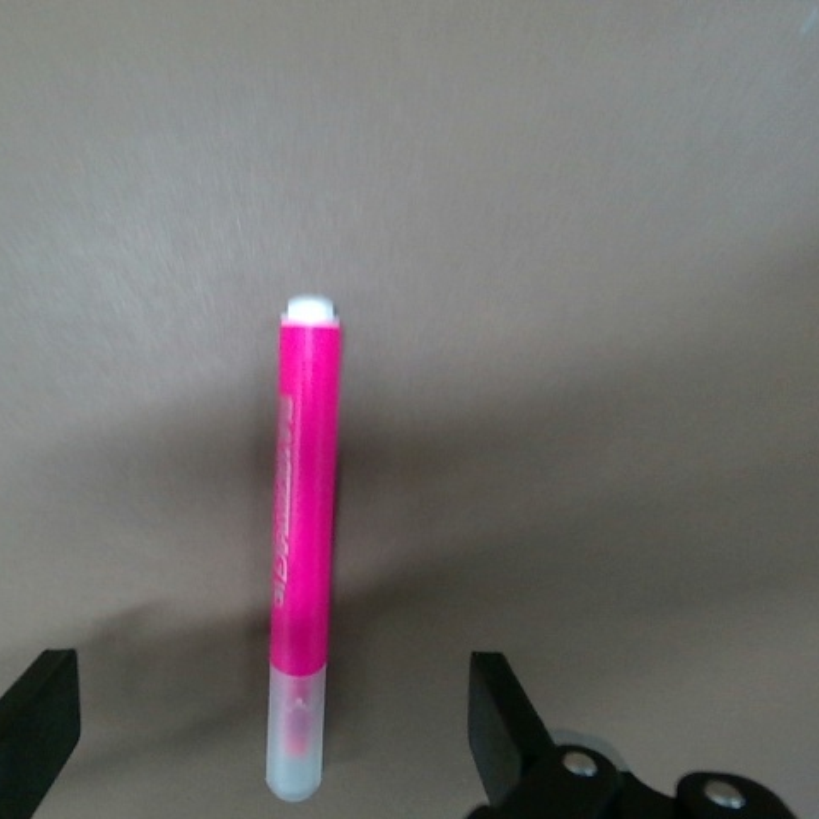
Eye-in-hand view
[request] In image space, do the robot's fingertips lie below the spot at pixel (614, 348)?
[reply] yes
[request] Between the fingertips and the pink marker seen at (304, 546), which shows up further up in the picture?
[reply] the pink marker seen at (304, 546)
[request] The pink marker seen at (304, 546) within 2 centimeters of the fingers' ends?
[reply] no
